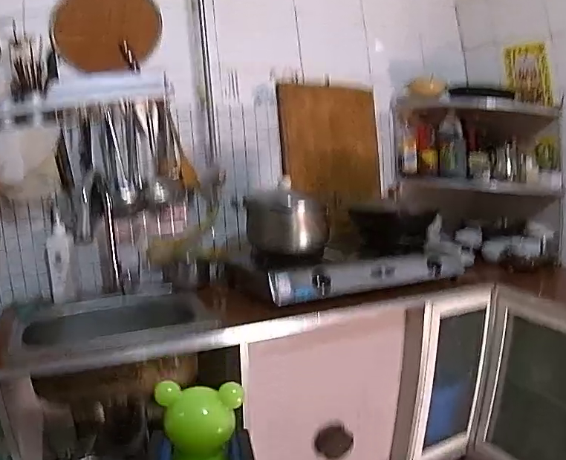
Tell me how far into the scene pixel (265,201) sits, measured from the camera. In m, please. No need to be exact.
1.3

